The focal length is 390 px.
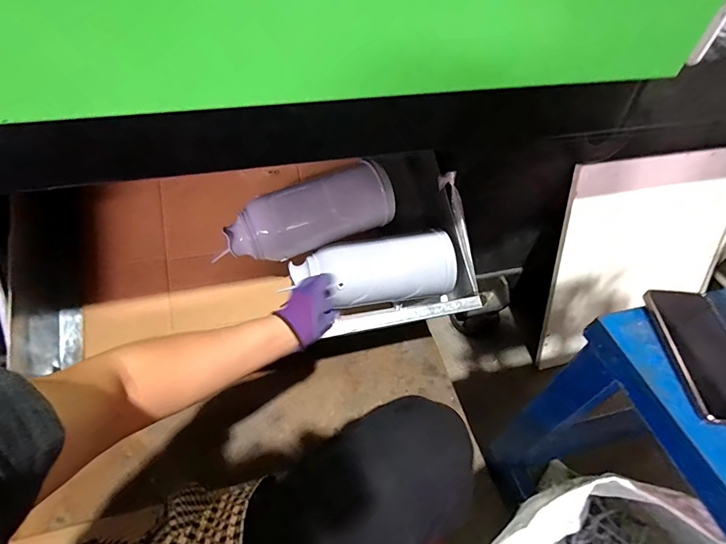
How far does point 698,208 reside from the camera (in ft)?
3.431

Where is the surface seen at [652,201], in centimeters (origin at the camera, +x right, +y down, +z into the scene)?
(74.5, -18.1, 100.2)

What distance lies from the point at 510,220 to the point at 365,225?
0.386 meters

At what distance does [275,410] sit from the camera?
3.017 feet

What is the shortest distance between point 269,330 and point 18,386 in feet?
1.008

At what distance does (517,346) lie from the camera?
48.92 inches

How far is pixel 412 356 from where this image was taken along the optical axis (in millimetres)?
1010

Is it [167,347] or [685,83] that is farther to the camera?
[685,83]

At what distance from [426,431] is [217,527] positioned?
232 millimetres

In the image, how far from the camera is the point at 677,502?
1.481 ft

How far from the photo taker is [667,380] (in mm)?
423

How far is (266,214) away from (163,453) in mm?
566

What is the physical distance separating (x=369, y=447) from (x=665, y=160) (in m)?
1.008

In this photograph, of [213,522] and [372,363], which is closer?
[213,522]

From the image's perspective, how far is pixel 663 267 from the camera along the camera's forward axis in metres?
1.114

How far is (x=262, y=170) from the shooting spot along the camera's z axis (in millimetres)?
988

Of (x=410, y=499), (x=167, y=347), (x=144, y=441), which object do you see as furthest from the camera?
(x=144, y=441)

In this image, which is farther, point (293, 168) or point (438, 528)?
point (293, 168)

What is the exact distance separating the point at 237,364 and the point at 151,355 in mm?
107

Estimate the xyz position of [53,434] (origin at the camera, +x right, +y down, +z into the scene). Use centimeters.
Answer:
(-18.8, 9.8, 23.5)

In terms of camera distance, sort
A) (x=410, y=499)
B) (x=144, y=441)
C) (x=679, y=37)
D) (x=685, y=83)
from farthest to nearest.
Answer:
(x=144, y=441) → (x=685, y=83) → (x=679, y=37) → (x=410, y=499)

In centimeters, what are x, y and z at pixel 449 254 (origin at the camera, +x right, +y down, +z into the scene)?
(19.4, -4.0, 87.3)

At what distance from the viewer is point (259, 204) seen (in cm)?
80.6
